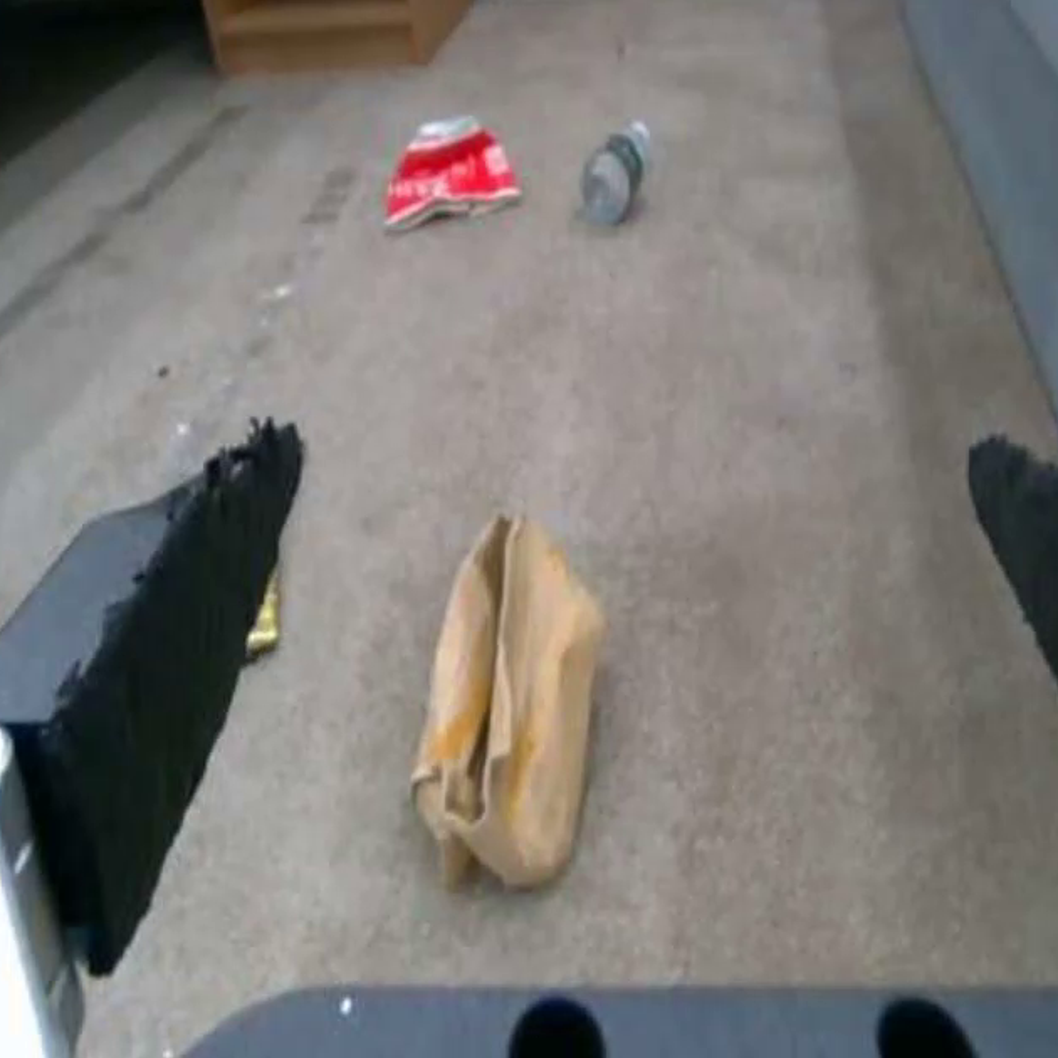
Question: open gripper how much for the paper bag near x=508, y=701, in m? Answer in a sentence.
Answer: The paper bag near x=508, y=701 has a width of 0.094 m.

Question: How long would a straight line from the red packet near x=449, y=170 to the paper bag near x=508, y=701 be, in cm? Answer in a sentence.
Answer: The segment joining the red packet near x=449, y=170 and the paper bag near x=508, y=701 has a length of 67.9 cm.

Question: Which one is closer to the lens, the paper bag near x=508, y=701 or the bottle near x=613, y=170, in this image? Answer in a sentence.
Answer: Between the paper bag near x=508, y=701 and the bottle near x=613, y=170, the one that comes first in depth is the paper bag.

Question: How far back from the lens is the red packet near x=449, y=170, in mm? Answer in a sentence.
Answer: The z-distance from the camera to the red packet near x=449, y=170 is 1009 mm.

